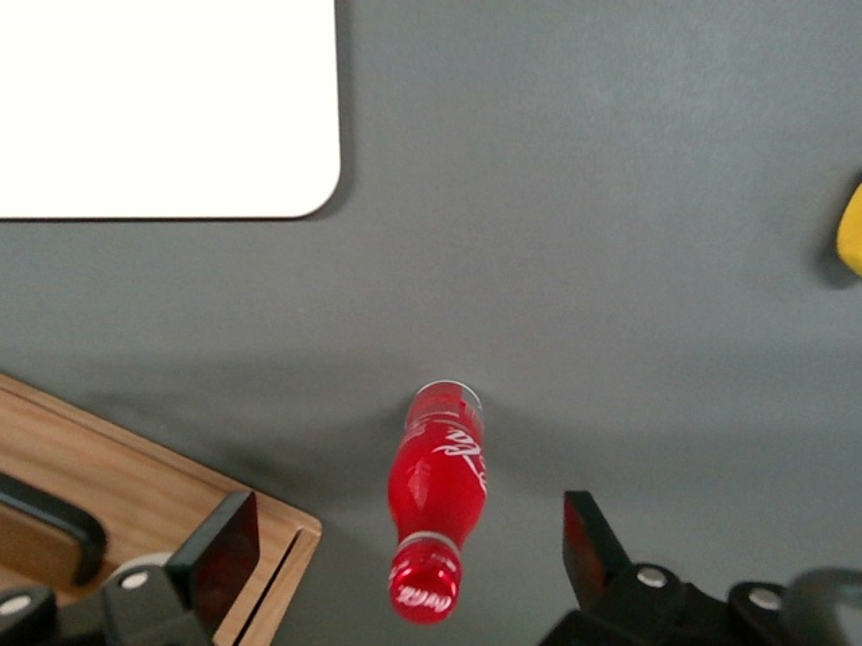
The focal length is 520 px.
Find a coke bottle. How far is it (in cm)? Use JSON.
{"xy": [438, 516], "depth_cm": 23.8}
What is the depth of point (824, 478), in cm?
38.0
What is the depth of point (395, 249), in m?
0.356
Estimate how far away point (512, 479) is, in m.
0.389
